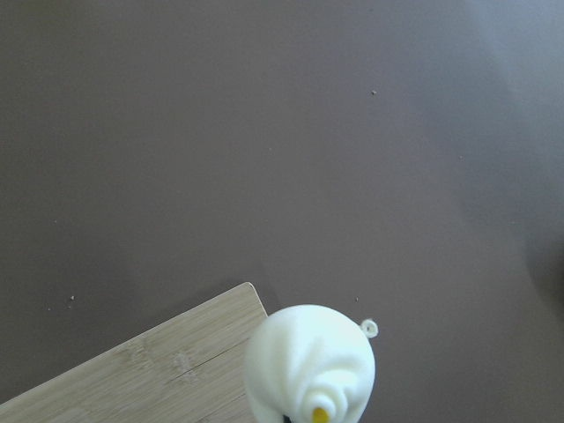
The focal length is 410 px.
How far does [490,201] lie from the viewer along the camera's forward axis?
363 mm

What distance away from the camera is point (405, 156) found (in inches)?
13.73

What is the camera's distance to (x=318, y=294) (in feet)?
1.02

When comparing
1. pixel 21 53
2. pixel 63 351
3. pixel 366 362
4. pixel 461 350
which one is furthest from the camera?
pixel 461 350

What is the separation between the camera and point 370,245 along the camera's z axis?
0.33m

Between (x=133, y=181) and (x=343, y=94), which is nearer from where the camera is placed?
(x=133, y=181)

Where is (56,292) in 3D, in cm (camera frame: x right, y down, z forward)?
(-14.7, 5.1, 26.7)

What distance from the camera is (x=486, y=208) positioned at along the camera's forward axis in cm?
36.0

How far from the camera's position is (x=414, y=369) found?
319 mm

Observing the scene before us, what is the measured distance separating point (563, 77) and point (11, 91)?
48.9 centimetres

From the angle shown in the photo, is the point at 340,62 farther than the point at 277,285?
Yes

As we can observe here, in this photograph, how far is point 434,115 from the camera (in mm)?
363

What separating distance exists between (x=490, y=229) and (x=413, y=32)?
7.48 inches

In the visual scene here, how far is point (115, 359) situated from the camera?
25.5cm

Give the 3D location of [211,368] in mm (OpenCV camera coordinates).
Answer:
(-47, 101, 268)

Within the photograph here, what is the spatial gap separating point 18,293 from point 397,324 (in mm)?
269

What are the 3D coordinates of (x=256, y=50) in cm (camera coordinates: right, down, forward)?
(-2.1, -13.2, 33.0)

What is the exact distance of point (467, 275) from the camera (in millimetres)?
345

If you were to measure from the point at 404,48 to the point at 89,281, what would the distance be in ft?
1.05

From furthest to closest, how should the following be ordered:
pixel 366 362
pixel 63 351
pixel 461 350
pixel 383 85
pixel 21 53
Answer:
pixel 383 85 > pixel 461 350 > pixel 21 53 > pixel 63 351 > pixel 366 362

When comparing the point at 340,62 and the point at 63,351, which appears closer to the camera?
the point at 63,351

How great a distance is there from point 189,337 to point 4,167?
0.17 metres

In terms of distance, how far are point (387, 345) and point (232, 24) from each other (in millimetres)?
282
